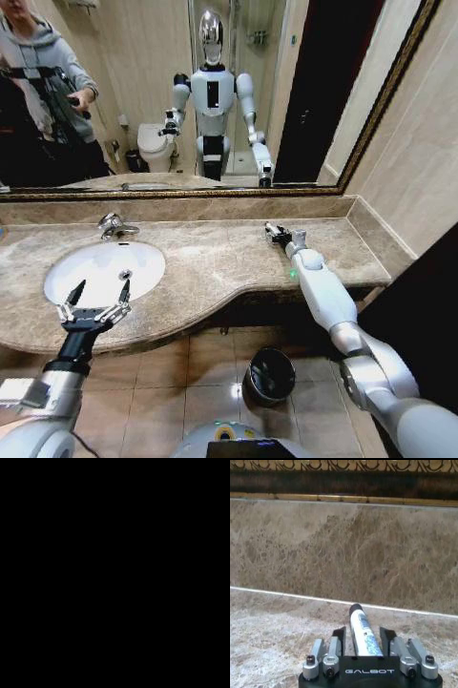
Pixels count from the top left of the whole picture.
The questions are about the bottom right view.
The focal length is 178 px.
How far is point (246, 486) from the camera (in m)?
0.280
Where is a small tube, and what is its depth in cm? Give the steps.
Pixel: (362, 632)
Edges: (352, 636), (371, 628)
Size in pixels = √((371 - 352)² + (636 - 628)²) = 21 px
Actual size ≈ 2.3 cm
Depth = focal length × actual size / size in pixels = 178 × 2.3 / 21 = 19.5 cm
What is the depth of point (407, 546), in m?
0.261
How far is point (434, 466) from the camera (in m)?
0.218
